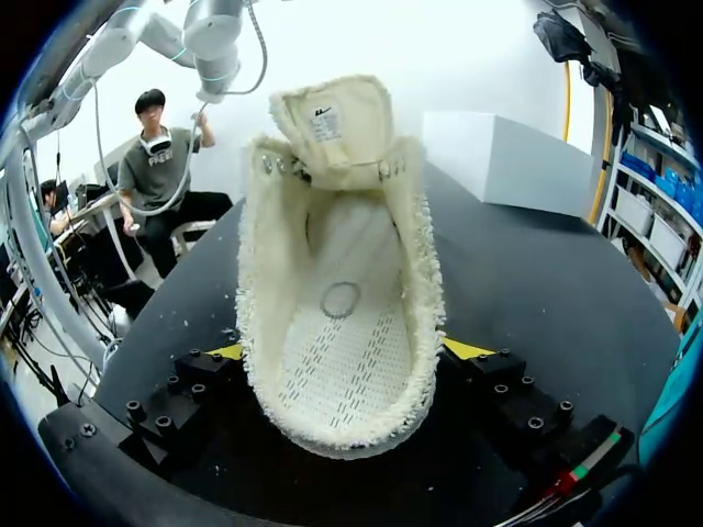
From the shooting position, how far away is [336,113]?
0.15 meters

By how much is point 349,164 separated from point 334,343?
0.433 feet

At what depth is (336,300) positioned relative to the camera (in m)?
0.13

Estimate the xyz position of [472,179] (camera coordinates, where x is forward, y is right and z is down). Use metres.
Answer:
(0.341, 0.203, -0.137)

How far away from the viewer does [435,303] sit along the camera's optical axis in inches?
3.08

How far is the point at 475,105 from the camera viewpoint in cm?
115.3

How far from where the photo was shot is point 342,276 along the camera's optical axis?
155 mm

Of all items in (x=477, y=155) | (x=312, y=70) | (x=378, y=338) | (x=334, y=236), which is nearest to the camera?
(x=378, y=338)

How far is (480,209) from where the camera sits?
293mm

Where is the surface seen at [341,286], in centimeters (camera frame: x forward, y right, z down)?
(14.6, -0.8, 1.7)

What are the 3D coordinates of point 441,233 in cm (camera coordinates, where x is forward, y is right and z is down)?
(23.1, 9.2, -2.8)

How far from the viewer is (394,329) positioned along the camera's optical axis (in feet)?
0.37

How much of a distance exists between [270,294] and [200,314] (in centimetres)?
8.4

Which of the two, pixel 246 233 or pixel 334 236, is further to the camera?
pixel 334 236

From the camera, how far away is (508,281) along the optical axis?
0.16m

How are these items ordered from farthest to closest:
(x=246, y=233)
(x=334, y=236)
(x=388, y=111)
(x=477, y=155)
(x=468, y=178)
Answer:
(x=468, y=178), (x=477, y=155), (x=334, y=236), (x=388, y=111), (x=246, y=233)

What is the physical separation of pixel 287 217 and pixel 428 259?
88mm

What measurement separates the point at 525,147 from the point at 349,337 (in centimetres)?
37.6

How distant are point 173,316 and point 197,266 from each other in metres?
0.07

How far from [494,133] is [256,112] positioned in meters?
1.51

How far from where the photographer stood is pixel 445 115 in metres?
0.41

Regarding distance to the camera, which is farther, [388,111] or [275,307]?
[388,111]

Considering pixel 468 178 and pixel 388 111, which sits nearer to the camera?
pixel 388 111
